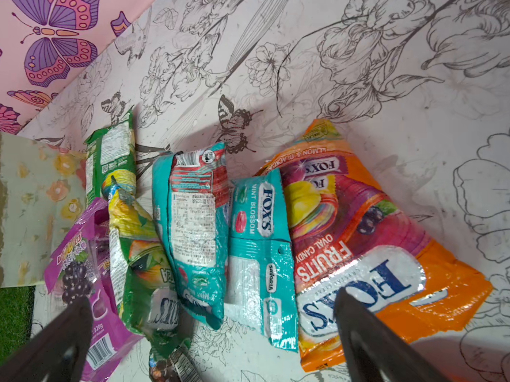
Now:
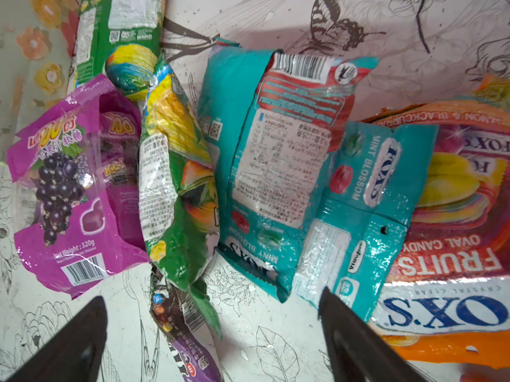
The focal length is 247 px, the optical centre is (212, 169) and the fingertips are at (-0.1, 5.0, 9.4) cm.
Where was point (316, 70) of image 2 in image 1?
[194, 160]
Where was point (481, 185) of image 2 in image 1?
[322, 197]
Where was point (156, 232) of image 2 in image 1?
[121, 297]
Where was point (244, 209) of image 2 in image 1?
[182, 264]
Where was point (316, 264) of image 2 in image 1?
[243, 292]
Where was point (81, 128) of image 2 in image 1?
[84, 239]
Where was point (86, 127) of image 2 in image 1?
[86, 237]
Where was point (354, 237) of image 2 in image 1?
[261, 262]
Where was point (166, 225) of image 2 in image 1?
[123, 289]
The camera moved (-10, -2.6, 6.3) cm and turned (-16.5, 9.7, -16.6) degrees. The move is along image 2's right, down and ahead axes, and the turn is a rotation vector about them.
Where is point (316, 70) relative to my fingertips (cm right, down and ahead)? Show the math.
Match in image 1: (194, 160)
Lens distortion: small
Corrected for the turn = (194, 160) rotated by (16.5, -9.7, 16.6) degrees = (164, 74)
Shift in x = 164 - 316 = -152 px
Pixels from centre = 164 - 212 = -48 px
Depth = (focal length · move right - pixels from centre · move ahead) / shift = (247 · (-10) - (-48) · 6.3) / (-152) = (-2470 - (-302.4)) / (-152) = -2167.6 / (-152) = 14.3 cm
Right of the camera ≈ 6.0 cm
Down from the camera ≈ -5.4 cm
From the fingertips = (right, down, depth) - fingertips = (6.0, -5.4, 14.3) - (-0.1, 5.0, 9.4) = (6.1, -10.4, 4.9) cm
Between the fingers? no
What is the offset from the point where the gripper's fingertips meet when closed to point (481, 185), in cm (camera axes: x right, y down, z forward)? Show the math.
Match in image 1: (322, 197)
Lens distortion: small
Corrected for the turn = (322, 197) rotated by (16.5, -9.7, 16.6) degrees = (273, 149)
Shift in x = 273 - 481 = -208 px
Pixels from centre = 273 - 212 = 61 px
Depth = (focal length · move right - pixels from centre · move ahead) / shift = (247 · (-10) - 61 · 6.3) / (-208) = (-2470 - 384.3) / (-208) = -2854.3 / (-208) = 13.7 cm
Right of the camera = (x - centre x) · depth / focal length = (481 - 212) · 13.7 / 247 = 14.9 cm
Down from the camera = (y - centre y) · depth / focal length = (185 - 169) · 13.7 / 247 = 0.9 cm
From the fingertips = (right, down, depth) - fingertips = (14.9, 0.9, 13.7) - (-0.1, 5.0, 9.4) = (15.0, -4.1, 4.3) cm
Between the fingers? no
